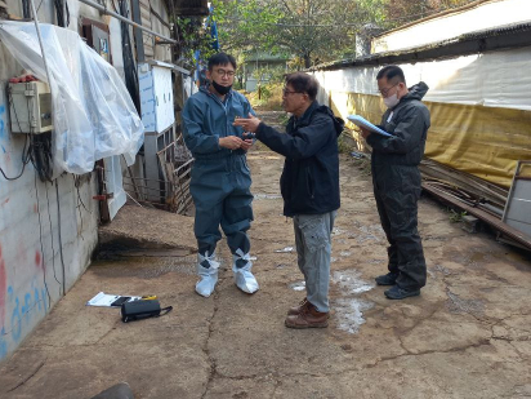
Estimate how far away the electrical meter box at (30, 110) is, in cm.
308.0
